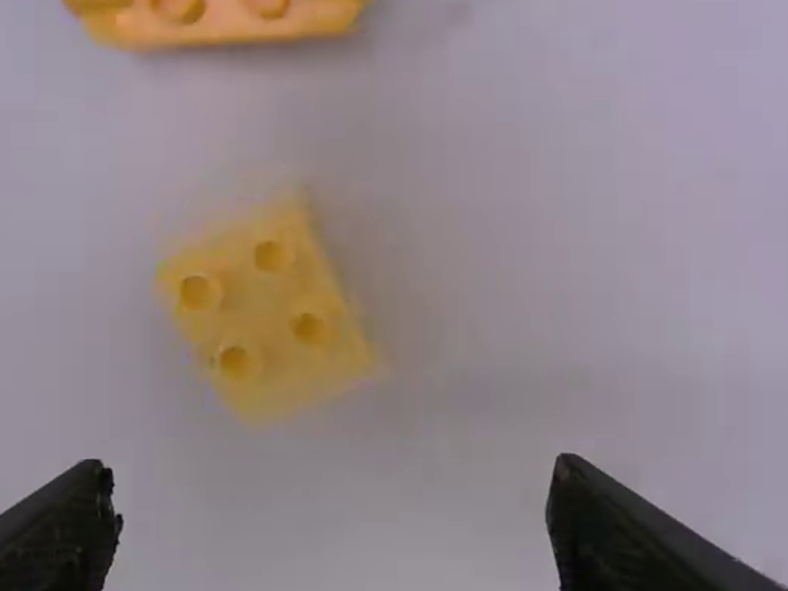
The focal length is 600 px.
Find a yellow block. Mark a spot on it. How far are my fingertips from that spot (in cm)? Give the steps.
Where the fingertips would meet: at (332, 492), depth ≈ 9.5 cm
Yellow block: at (253, 291), depth ≈ 11.4 cm
Forward = object depth - fingertip depth = 11.4 - 9.5 = 1.9 cm
Right of the fingertips ≈ -1.5 cm
Down from the fingertips ≈ -3.2 cm
Total distance = sqrt(forward^2 + right^2 + down^2) = sqrt(1.9^2 + (-1.5)^2 + (-3.2)^2) = 4.0 cm
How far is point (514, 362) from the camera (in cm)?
14.2
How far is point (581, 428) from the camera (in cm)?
14.7
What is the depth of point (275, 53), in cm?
12.1
